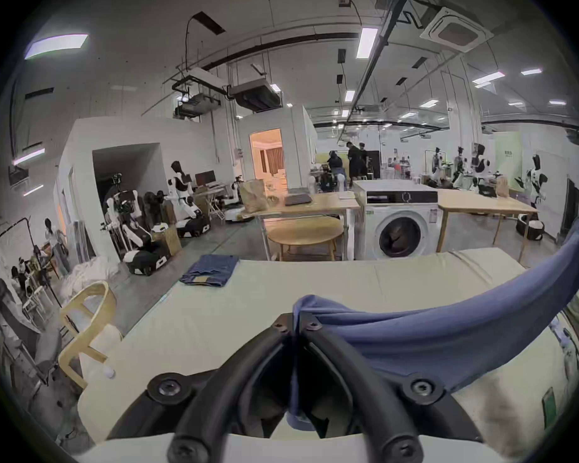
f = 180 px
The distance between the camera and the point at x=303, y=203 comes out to 5 ft.
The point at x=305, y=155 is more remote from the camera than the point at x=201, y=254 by 10 ft.
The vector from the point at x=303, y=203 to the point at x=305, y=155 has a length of 16 ft.
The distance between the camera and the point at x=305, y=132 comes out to 18 ft.
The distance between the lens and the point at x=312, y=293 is 2 ft.
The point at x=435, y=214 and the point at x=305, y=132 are 18 ft apart.
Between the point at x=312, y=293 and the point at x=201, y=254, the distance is 8 ft.
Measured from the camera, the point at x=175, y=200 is 10 ft away.
